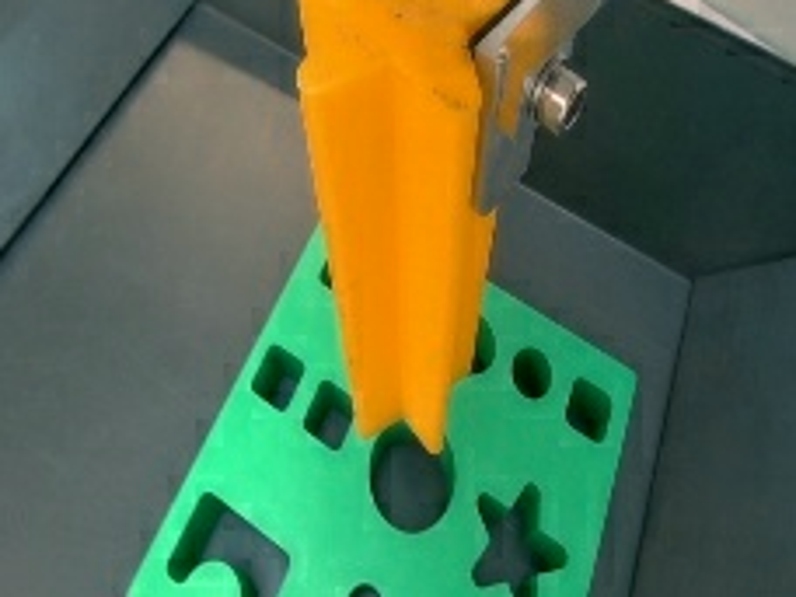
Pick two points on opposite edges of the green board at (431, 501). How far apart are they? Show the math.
True size: about 23.5 cm
Edges: (209, 435), (594, 550)
Size in the image = sqrt((594 - 209)^2 + (550 - 435)^2) = 402 px
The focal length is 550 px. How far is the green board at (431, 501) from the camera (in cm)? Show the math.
Depth = focal length * true size / size in the image = 550 * 23.5 / 402 = 32.2 cm
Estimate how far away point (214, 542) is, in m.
0.35
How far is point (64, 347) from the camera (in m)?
0.40
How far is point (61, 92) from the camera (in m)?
0.45
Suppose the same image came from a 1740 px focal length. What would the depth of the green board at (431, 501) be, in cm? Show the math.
Depth = focal length * true size / size in the image = 1740 * 23.5 / 402 = 101.7 cm
